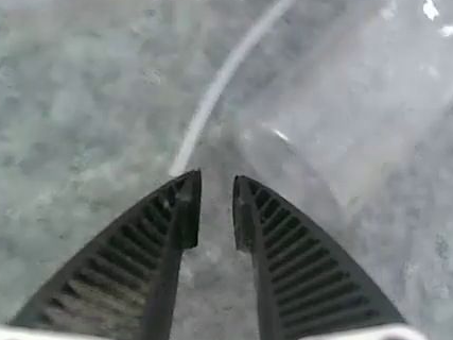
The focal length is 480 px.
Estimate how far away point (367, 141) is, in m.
0.164
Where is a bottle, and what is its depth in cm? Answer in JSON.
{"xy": [343, 117], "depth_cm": 16.2}
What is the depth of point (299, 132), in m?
0.157
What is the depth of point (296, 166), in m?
0.155
